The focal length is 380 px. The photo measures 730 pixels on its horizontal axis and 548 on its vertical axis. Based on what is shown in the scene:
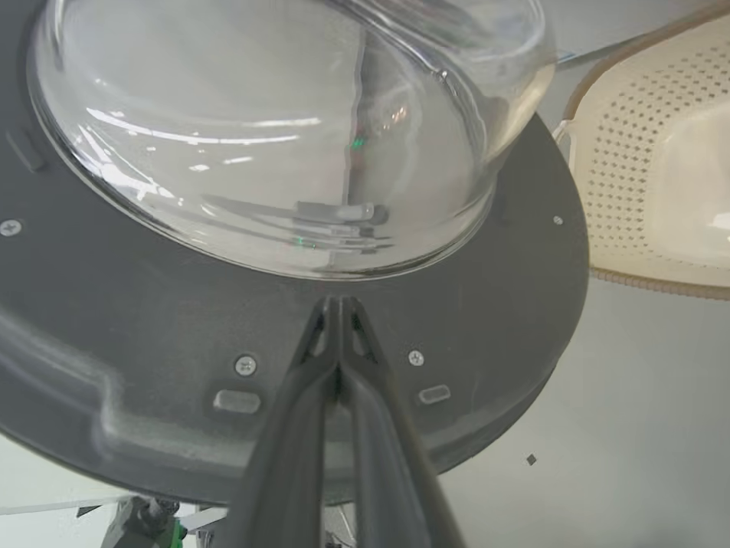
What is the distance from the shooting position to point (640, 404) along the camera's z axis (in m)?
0.455

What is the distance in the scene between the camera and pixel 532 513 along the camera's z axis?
1.848 feet

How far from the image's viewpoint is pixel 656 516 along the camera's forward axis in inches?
16.01

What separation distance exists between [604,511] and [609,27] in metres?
0.575

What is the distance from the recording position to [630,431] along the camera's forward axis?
460mm

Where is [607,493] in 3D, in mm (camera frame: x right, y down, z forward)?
(299, 271, 466)

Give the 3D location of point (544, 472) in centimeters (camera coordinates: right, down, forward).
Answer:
(26.8, 29.7, 56.4)

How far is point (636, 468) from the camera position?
0.440 m

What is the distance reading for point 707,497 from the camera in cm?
36.8

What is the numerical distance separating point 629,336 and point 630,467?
0.155 metres

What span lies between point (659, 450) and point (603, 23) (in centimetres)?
48.3

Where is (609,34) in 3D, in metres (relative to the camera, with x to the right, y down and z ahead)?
(0.287, -0.282, 0.481)

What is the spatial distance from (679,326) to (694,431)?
110 mm

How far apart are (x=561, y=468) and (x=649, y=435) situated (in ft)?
0.466

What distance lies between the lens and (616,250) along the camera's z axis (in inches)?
15.05

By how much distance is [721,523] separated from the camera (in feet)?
1.152

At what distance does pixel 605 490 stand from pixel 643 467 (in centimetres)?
6.1

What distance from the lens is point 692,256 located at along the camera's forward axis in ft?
1.205
